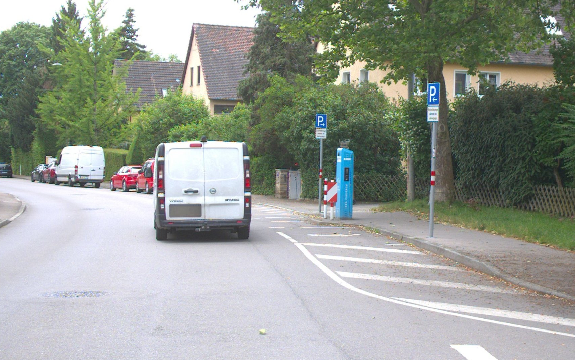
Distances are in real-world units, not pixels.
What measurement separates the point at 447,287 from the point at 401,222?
12.6m

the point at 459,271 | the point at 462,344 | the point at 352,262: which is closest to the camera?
the point at 462,344

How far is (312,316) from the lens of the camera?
11.6m

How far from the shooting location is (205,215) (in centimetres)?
2148

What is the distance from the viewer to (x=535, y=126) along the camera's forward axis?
99.9ft

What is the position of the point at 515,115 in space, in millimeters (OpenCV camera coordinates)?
(6153, -1739, 30952)

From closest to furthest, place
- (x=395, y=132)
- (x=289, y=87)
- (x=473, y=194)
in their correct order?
(x=473, y=194), (x=395, y=132), (x=289, y=87)

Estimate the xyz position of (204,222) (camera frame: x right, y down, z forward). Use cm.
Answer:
(-155, 78, 2134)

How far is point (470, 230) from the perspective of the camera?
24867 millimetres

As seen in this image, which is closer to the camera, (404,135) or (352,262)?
(352,262)

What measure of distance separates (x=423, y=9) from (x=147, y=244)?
11.1 meters

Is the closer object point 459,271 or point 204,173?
point 459,271

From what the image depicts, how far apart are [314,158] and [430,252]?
23520 millimetres

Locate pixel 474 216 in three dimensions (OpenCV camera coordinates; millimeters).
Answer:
(4537, 864, 27772)

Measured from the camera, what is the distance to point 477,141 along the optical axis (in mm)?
32487

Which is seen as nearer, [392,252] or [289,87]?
[392,252]

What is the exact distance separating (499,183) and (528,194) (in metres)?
1.49

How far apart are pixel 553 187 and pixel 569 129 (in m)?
1.95

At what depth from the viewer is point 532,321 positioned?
38.5ft

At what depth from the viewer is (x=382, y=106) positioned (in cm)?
4265

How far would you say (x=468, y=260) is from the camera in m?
18.0

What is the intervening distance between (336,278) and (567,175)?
1567 centimetres

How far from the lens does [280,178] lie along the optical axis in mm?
48762
